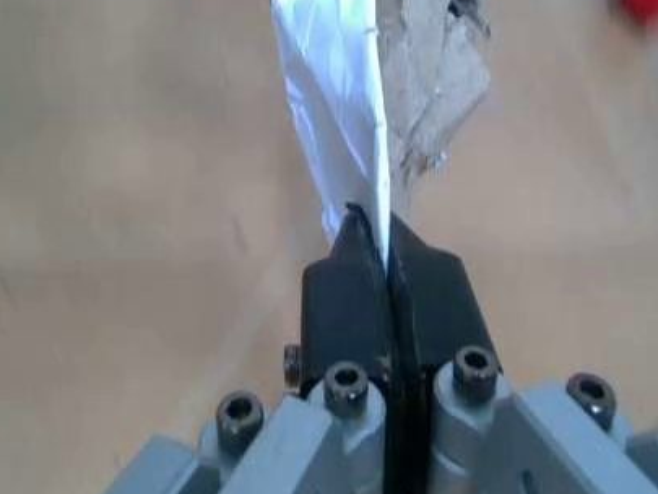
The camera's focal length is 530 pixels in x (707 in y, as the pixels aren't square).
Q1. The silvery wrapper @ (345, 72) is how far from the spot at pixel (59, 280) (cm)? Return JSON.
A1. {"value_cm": 20.8}

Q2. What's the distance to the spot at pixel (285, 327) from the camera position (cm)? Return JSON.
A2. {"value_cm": 30.4}

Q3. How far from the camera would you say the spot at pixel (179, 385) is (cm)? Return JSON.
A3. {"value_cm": 27.3}

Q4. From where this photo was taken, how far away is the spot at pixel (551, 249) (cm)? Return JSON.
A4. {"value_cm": 39.3}

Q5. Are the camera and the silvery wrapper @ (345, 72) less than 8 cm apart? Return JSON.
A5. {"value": false}

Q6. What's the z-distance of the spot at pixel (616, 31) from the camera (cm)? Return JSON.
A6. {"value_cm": 55.3}

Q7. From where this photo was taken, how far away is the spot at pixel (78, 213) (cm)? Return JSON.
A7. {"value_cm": 29.6}

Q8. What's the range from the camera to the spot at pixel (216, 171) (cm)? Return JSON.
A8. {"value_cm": 33.5}

